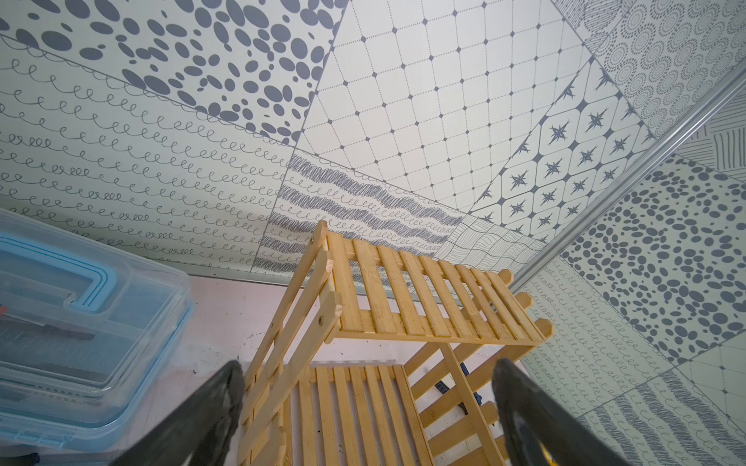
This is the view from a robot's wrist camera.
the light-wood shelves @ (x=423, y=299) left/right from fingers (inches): right by 2
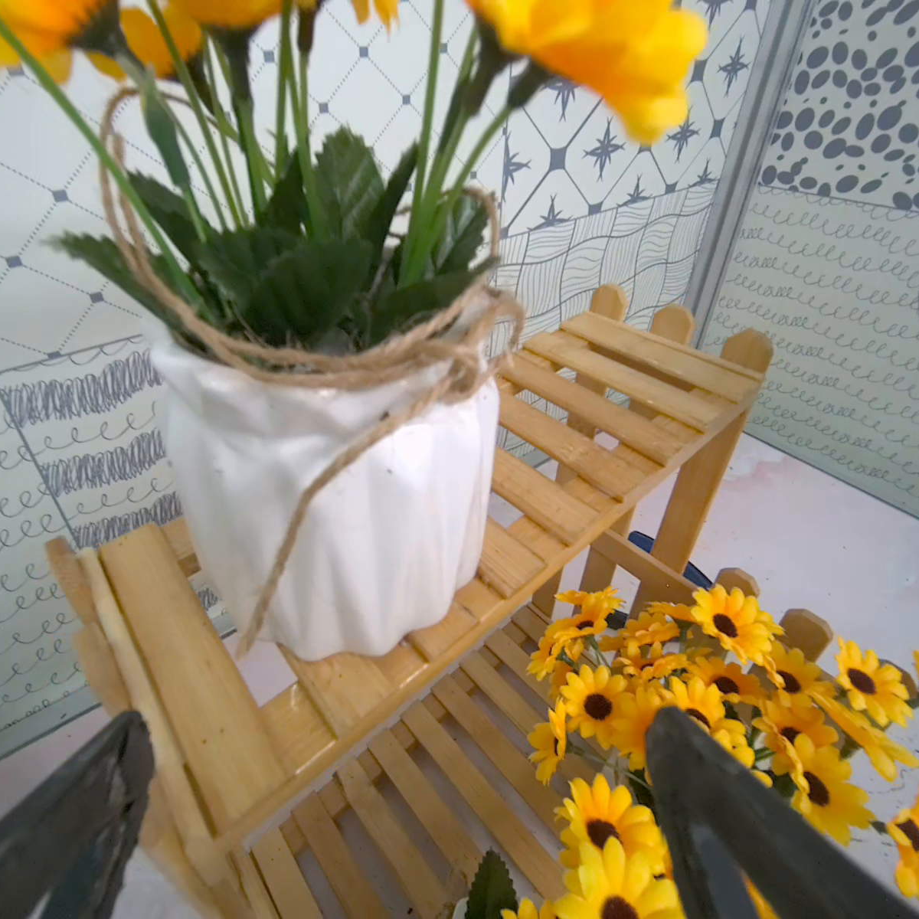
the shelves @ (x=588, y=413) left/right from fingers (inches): right by 3
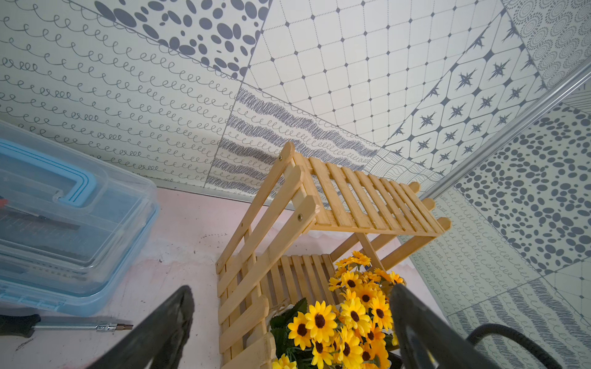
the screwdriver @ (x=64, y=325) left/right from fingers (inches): left by 11
